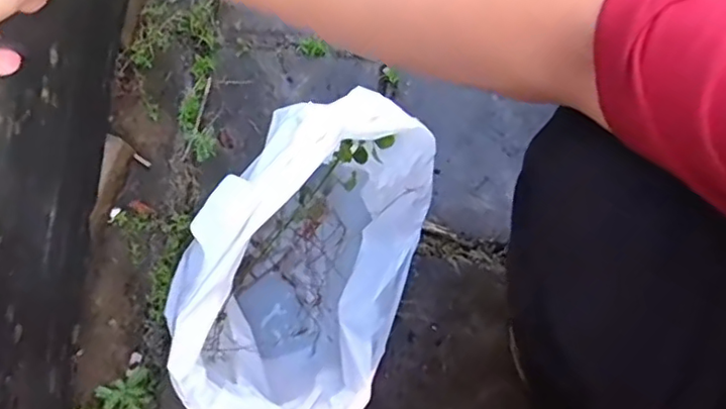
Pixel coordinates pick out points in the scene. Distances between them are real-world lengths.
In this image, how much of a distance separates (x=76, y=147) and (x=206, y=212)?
155 millimetres

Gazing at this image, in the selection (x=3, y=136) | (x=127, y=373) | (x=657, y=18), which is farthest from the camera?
(x=127, y=373)

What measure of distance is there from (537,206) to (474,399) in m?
0.370

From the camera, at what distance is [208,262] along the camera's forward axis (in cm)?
47.2

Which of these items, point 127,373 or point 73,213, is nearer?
point 73,213

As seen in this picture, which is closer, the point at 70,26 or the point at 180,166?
the point at 70,26

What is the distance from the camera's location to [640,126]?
9.71 inches

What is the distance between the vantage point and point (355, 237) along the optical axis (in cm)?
61.0

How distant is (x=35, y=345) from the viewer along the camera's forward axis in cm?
46.9

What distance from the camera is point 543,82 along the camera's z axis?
0.276m

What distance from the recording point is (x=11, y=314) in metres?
0.430

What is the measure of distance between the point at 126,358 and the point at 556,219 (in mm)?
476

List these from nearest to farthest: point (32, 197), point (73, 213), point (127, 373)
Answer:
point (32, 197) → point (73, 213) → point (127, 373)

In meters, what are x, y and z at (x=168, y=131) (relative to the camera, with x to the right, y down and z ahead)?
(-0.217, -0.081, 0.659)

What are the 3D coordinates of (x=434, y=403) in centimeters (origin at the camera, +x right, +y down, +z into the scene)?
(7.1, 20.0, 63.3)

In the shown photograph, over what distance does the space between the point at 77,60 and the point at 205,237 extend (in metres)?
0.196

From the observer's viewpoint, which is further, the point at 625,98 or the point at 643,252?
the point at 643,252

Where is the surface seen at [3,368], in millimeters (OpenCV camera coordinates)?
(-258, 117, 427)

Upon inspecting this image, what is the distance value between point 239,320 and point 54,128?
25.2 centimetres

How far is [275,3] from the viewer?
10.32 inches

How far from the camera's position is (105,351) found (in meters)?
0.617

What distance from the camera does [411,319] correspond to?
63.8cm

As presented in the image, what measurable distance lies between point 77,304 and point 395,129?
0.338 meters
